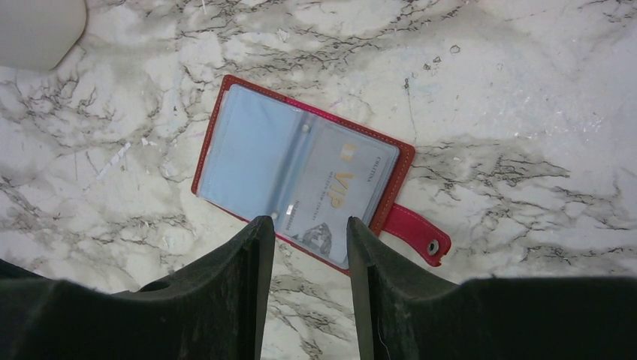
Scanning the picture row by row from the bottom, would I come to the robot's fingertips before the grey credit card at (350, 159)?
Yes
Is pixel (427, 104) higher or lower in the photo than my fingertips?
Higher
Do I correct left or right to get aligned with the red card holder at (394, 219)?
Right
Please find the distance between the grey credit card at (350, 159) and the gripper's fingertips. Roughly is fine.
9 cm
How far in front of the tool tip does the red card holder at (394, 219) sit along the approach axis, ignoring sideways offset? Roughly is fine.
4 cm
